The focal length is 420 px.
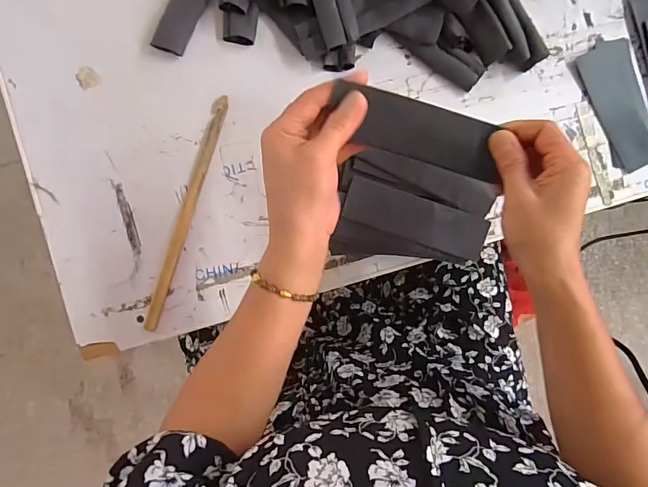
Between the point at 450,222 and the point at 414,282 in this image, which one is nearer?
the point at 450,222

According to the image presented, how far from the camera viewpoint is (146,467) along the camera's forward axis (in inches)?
10.57

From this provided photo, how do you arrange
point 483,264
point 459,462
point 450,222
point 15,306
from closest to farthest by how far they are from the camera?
point 459,462 → point 450,222 → point 483,264 → point 15,306

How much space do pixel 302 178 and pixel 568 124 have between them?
0.36m

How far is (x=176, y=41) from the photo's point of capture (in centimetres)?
49.4

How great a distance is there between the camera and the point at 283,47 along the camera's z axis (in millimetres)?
495

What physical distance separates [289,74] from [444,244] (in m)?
0.26

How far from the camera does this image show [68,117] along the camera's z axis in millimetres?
499

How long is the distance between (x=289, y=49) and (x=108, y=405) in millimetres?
1176

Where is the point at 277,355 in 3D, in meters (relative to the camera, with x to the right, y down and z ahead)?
(-0.038, 0.094, 0.356)

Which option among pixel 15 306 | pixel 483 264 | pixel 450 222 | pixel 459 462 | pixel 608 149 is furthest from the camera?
pixel 15 306

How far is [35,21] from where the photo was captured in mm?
507

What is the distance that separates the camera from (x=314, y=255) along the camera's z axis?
1.109 ft

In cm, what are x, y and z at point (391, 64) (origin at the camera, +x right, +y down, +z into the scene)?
(7.9, -20.6, 49.2)

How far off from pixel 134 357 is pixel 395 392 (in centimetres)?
108.0

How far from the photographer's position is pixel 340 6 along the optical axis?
0.46 metres

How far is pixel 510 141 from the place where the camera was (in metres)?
0.32

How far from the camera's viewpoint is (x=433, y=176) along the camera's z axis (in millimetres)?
434

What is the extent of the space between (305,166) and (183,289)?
0.24m

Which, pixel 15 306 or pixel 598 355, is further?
pixel 15 306

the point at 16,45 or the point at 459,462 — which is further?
the point at 16,45

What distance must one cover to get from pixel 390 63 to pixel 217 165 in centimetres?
23.0

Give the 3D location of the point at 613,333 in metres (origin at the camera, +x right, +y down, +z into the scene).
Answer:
(0.906, 0.281, 1.239)
